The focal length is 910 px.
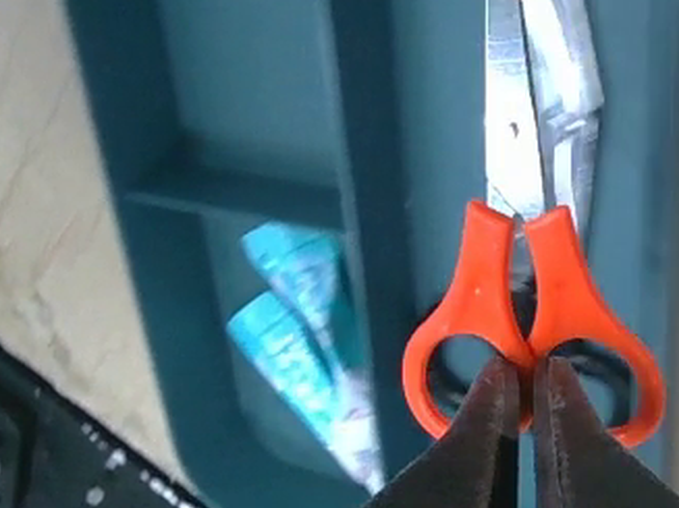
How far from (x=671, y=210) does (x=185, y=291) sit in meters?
0.15

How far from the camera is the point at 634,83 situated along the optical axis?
0.18 metres

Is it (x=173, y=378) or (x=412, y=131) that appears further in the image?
(x=173, y=378)

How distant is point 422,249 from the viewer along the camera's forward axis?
0.780 ft

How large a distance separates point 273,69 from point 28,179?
0.406ft

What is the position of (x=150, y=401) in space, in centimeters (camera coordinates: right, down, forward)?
(-6.6, 5.4, 34.8)

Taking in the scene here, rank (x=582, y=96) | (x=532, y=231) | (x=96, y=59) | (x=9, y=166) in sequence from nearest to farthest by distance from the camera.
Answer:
(x=532, y=231) → (x=582, y=96) → (x=96, y=59) → (x=9, y=166)

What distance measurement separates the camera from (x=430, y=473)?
9.4 centimetres

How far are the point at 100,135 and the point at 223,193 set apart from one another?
3.4cm

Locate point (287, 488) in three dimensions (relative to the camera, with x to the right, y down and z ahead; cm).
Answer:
(-1.6, 7.6, 30.1)

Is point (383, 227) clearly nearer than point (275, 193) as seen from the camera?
Yes

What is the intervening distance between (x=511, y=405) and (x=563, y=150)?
0.09m

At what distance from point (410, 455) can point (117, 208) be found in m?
0.11

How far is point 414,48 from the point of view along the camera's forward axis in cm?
21.6

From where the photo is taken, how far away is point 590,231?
0.675ft

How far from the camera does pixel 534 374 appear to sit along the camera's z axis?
13.5 cm

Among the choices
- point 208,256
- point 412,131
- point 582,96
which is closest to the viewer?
point 582,96

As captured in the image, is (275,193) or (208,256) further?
(208,256)

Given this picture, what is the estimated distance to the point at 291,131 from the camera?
0.25 meters

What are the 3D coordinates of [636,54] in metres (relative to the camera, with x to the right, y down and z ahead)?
(0.062, -0.042, 0.183)

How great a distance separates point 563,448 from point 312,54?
0.16m

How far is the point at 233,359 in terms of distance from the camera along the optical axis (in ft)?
1.00

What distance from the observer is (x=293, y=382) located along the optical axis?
0.28 m
